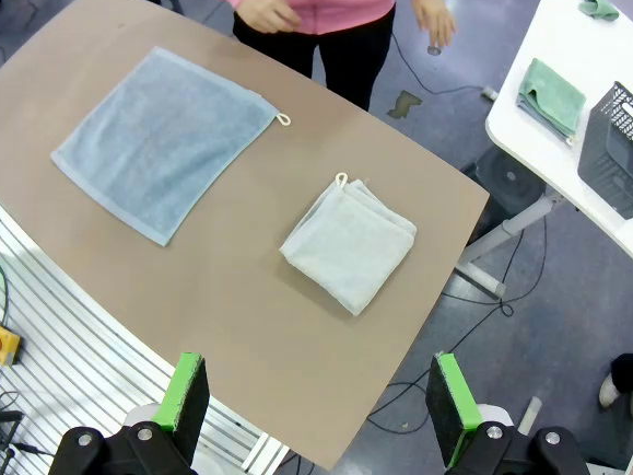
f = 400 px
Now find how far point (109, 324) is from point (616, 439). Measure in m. 2.263
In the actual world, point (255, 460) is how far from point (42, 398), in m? 0.484
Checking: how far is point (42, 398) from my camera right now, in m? 0.661
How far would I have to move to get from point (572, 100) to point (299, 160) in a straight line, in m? 0.721
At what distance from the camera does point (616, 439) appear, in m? 1.426
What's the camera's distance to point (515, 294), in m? 1.617
